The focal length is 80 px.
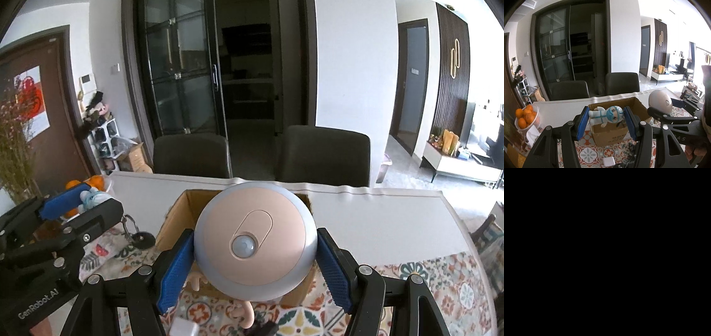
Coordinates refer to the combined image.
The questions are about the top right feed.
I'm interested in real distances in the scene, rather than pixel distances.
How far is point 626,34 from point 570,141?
1.529 metres

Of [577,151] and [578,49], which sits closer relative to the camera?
[577,151]

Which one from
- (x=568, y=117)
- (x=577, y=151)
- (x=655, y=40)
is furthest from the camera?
(x=655, y=40)

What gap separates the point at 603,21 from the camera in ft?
3.716

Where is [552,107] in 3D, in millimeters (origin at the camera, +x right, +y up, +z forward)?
(-438, -158, 524)

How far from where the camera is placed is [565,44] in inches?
44.82

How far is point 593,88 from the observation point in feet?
7.241

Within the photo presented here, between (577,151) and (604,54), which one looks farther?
(604,54)

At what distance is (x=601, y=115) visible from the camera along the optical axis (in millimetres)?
105

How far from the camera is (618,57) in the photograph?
1.343 meters

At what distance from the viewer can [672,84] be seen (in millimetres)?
2324

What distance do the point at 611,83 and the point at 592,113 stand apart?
720 mm

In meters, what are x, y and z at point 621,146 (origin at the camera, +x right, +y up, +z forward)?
(0.072, -0.275, 0.295)

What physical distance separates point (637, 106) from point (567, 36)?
148.2 centimetres

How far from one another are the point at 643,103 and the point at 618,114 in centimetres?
53.1

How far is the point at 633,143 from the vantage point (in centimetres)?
29.9

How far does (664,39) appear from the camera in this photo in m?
1.907
